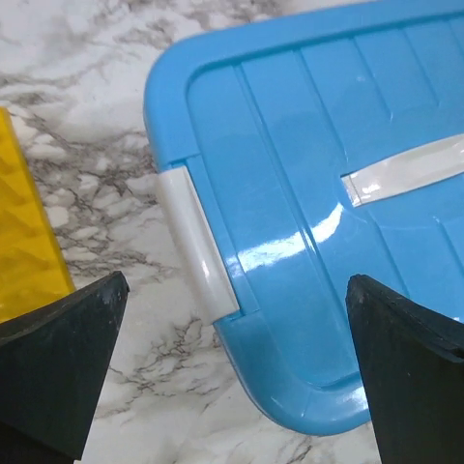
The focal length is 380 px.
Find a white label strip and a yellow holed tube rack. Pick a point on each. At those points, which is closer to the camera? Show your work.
White label strip: pixel (430, 163), depth ≈ 24.0 cm
Yellow holed tube rack: pixel (3, 263), depth ≈ 32.3 cm
Comparison: 24.0 < 32.3
Answer: white label strip
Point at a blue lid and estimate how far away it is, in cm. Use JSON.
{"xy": [272, 108], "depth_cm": 22.3}
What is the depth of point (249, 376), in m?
0.188
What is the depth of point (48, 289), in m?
0.327
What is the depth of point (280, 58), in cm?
23.1
